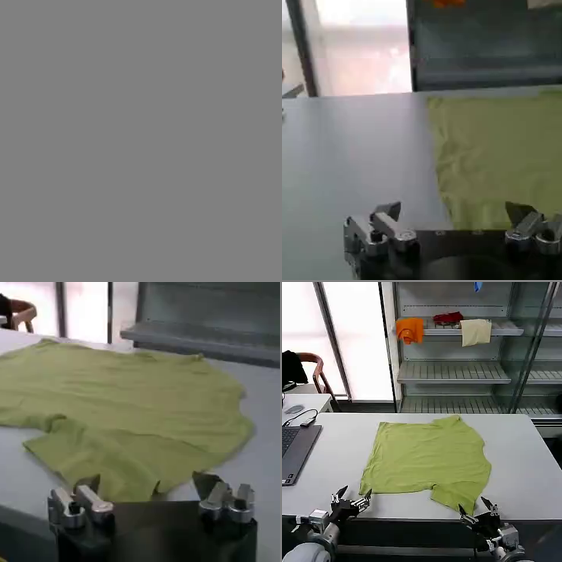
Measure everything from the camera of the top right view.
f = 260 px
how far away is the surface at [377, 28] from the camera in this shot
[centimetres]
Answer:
Roughly 165.5 centimetres from the viewpoint.
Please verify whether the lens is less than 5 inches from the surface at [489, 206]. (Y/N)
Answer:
N
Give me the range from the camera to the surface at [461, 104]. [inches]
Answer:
Looks like 22.1 inches.
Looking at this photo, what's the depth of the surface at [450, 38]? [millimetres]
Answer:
Depth: 1484 millimetres.
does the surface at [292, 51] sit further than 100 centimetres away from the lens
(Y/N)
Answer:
Y
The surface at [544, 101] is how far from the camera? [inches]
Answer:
21.2 inches, roughly.
